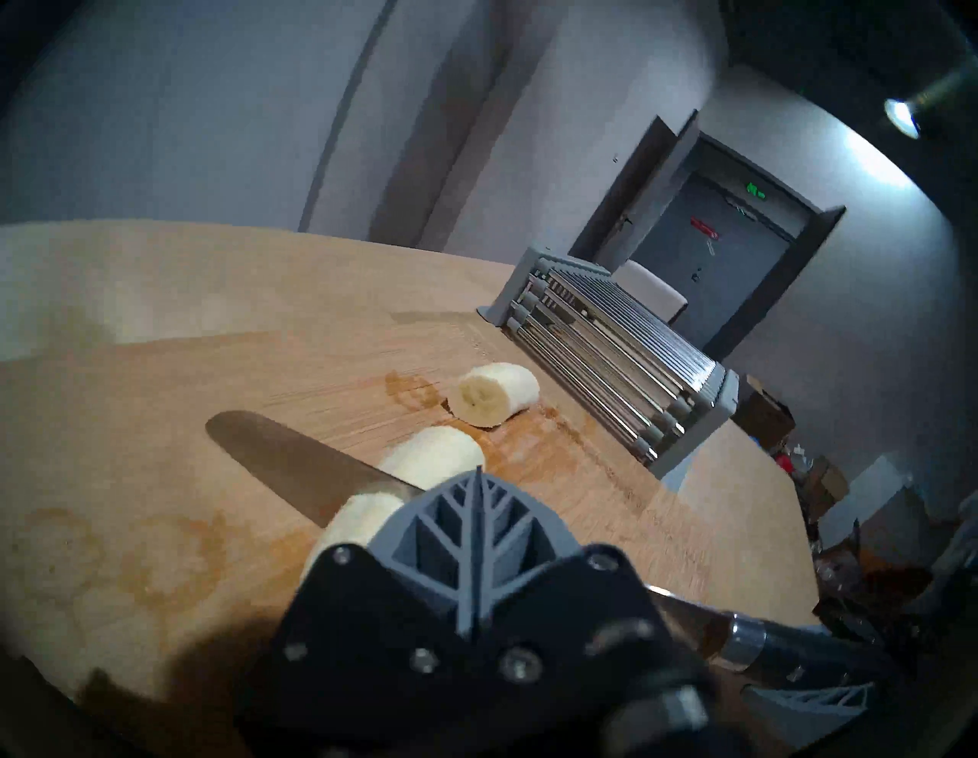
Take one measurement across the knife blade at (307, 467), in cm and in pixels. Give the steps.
Real span ≈ 2.5 cm
Opposite edges: (290, 505), (320, 442)
Apparent span = √((320 − 290)² + (505 − 442)²) = 70 px
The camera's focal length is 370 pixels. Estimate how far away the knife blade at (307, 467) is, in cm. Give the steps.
Distance = focal length × real span ÷ apparent span = 370 × 2.5 ÷ 70 = 13.2 cm
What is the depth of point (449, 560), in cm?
7.9
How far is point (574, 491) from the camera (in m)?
0.215
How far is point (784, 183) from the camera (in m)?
2.909
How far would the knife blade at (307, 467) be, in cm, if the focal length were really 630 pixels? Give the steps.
Distance = focal length × real span ÷ apparent span = 630 × 2.5 ÷ 70 = 22.5 cm
